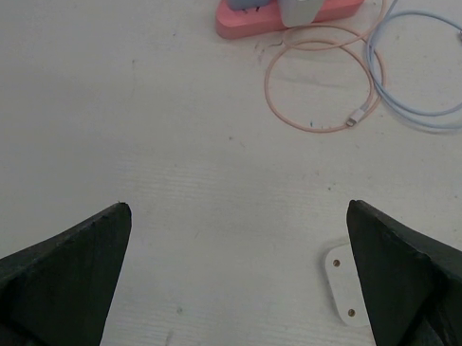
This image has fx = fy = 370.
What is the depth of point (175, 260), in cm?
31.2
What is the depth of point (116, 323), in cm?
29.7
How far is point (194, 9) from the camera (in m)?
0.38
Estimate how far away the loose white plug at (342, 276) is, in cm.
28.4
